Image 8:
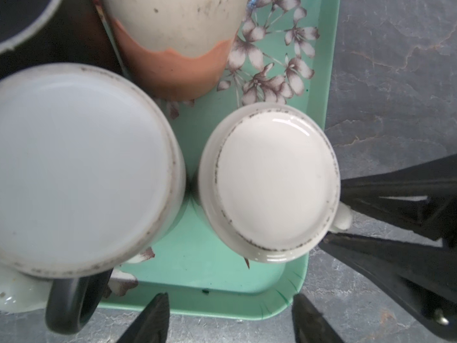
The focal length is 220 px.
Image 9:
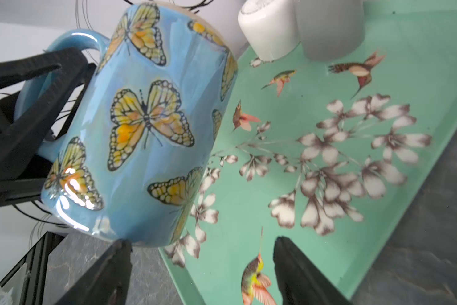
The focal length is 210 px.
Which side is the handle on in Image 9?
left

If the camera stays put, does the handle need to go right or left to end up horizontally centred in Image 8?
right

